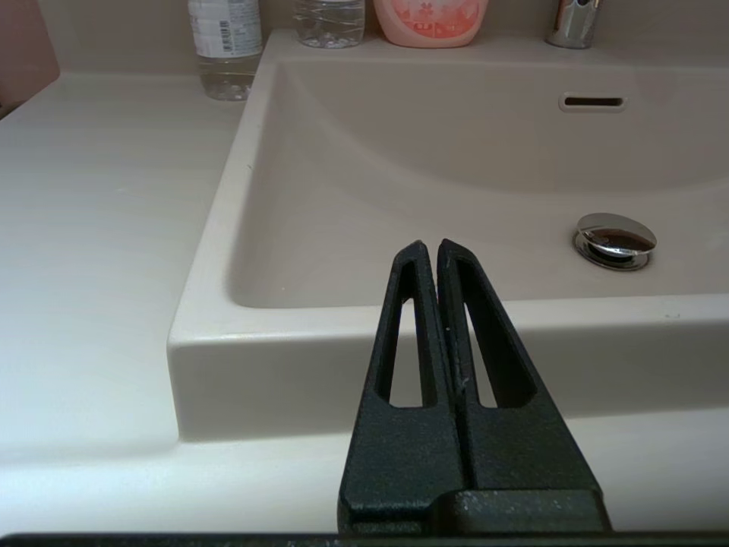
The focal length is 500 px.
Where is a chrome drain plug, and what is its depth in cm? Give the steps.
Location: (616, 241)
Edges: (577, 228), (649, 254)
Apparent span = sqrt((649 - 577)^2 + (254 - 228)^2) = 77 px
True span ≈ 6.0 cm
Depth = focal length * true span / apparent span = 500 * 6.0 / 77 = 39.0 cm
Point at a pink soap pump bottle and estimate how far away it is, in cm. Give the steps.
Location: (423, 23)
Edges: (380, 23), (481, 23)
Apparent span = 481 - 380 = 101 px
True span ≈ 9.4 cm
Depth = focal length * true span / apparent span = 500 * 9.4 / 101 = 46.5 cm
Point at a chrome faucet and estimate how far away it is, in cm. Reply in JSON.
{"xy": [572, 31], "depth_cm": 47.9}
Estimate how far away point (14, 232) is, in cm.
29.8
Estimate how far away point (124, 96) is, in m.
0.460
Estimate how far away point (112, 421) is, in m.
0.201
